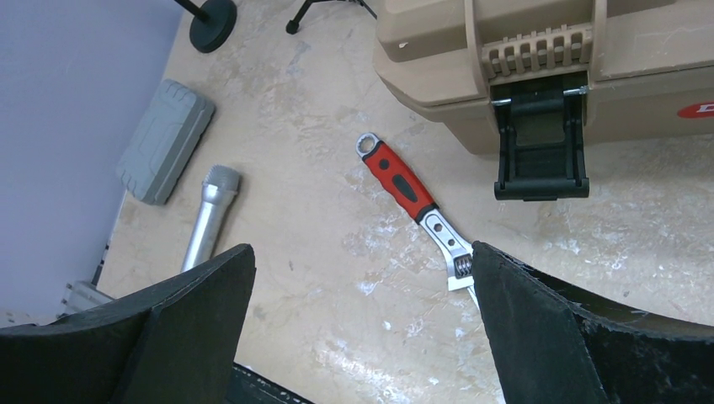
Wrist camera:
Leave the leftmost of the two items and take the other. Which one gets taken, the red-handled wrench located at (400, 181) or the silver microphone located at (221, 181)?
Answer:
The red-handled wrench.
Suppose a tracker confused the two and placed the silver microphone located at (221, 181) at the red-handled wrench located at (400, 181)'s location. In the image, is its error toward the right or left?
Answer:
Right.
